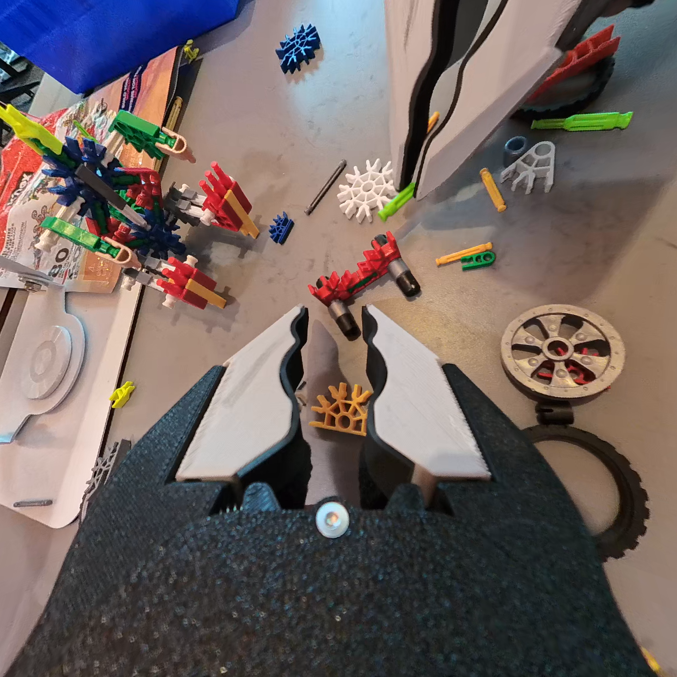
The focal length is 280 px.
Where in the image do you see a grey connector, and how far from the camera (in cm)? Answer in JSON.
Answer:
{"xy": [531, 169], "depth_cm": 13.3}

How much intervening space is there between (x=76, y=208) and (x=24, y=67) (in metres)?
4.382

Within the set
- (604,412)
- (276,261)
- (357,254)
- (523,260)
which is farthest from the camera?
(276,261)

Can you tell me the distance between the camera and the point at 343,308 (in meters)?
0.150

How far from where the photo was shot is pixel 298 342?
0.344ft

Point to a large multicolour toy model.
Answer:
(110, 205)

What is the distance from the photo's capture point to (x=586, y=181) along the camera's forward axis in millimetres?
129

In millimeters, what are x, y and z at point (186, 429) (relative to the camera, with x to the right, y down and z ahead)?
(-39, 23, 72)

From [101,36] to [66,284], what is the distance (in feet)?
0.883

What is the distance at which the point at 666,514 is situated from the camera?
0.317 feet

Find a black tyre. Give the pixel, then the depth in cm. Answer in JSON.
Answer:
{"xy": [623, 489], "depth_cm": 9.9}

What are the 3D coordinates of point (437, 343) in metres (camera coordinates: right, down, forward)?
(0.048, 0.002, 0.137)

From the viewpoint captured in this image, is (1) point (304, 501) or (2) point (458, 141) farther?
(1) point (304, 501)

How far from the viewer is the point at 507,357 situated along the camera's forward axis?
11.7 centimetres

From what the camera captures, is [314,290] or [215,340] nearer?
[314,290]

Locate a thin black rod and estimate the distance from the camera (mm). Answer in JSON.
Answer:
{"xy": [326, 186], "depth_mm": 181}

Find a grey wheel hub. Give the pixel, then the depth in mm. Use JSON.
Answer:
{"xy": [561, 357], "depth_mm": 109}

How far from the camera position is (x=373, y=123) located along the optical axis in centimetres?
18.2

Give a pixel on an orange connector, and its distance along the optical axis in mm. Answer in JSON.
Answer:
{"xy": [340, 410], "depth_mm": 145}

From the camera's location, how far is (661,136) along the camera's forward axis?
12.2 cm

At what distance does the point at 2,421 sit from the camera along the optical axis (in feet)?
0.819

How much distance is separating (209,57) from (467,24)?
0.273 metres

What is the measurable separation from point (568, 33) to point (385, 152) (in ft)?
0.346
